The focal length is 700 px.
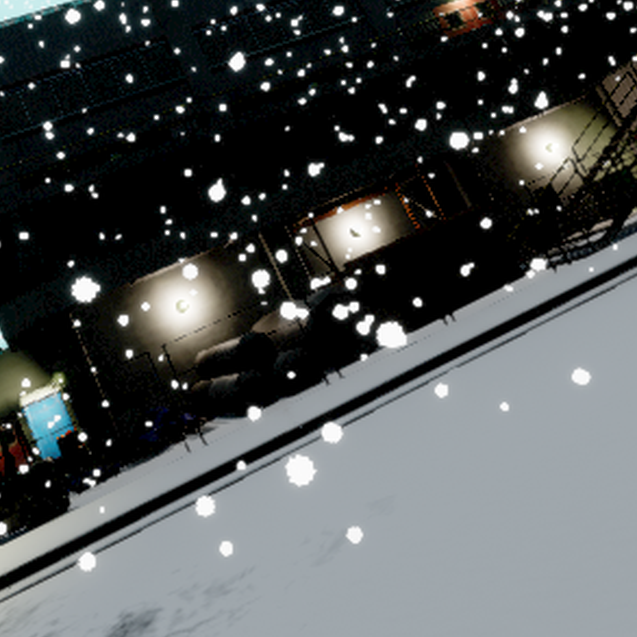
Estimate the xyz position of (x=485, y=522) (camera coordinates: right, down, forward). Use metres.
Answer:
(1.17, 1.47, 6.00)

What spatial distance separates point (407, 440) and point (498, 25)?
797 inches

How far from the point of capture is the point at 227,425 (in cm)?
1715

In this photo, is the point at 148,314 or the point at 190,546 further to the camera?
the point at 148,314

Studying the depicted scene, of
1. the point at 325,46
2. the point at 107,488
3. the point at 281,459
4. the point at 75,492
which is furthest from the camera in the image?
the point at 325,46

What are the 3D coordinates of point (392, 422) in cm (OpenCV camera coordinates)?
(92, 138, 1069)

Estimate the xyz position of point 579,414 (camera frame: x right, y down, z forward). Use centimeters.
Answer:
(241, 83, 770)

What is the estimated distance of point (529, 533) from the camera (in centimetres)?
552

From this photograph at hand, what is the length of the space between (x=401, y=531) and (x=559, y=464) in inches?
56.4

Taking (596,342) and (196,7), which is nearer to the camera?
(596,342)

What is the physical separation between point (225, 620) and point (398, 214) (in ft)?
70.6

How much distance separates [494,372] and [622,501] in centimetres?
573

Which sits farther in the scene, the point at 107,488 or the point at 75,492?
the point at 75,492

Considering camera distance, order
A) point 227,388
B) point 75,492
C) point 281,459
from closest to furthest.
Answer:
1. point 281,459
2. point 75,492
3. point 227,388

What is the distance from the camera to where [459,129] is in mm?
26157

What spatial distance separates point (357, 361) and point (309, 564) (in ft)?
39.1

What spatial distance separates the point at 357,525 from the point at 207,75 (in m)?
20.6

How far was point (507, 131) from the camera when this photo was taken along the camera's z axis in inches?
1124

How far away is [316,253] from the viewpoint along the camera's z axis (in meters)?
23.8

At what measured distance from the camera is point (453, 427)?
9138 millimetres

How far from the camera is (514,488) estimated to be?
21.2ft

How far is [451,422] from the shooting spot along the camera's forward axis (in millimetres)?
9373

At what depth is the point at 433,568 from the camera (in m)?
5.59
